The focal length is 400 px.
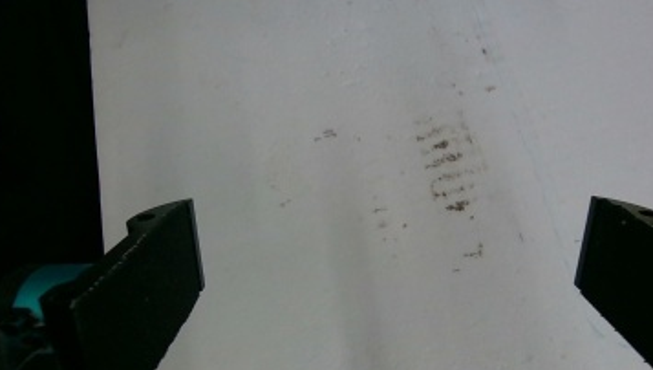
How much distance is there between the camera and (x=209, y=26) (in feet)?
1.007

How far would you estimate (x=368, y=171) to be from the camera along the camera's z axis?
27.7cm

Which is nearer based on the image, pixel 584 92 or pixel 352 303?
pixel 352 303

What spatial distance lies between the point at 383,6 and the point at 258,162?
0.515ft

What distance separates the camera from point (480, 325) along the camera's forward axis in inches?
9.88

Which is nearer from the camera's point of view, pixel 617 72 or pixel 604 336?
pixel 604 336

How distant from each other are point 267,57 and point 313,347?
20.6 centimetres

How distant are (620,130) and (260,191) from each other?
0.267 metres

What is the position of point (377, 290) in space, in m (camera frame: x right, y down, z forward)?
(0.034, 0.069, 0.257)

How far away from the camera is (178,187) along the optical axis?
27.6cm

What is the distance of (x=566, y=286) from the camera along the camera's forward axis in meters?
0.256

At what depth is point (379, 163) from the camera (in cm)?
27.8

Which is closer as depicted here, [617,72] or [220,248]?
[220,248]

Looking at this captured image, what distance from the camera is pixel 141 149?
0.929 feet

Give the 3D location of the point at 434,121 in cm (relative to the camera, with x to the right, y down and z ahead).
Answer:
(7.9, -4.6, 28.6)

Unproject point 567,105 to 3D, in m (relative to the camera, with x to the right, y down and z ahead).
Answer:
(0.181, -0.060, 0.288)

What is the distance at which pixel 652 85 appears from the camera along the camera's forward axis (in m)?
0.293

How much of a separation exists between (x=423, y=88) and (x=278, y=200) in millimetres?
134

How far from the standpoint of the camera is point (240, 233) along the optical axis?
268 millimetres

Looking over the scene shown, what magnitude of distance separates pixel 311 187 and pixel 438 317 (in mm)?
119

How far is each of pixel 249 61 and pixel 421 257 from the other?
18.8 cm
